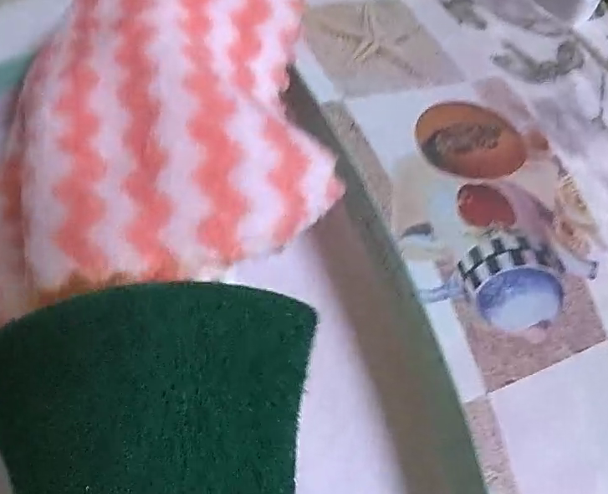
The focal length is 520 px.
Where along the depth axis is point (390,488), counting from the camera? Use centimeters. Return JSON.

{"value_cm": 14.1}

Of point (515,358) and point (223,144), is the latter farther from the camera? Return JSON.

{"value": false}

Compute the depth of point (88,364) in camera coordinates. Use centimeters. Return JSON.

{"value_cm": 8.9}

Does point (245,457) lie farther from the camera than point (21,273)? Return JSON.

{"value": false}

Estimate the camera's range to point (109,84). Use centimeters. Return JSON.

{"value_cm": 12.3}

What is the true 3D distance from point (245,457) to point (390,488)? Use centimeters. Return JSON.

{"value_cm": 6.7}

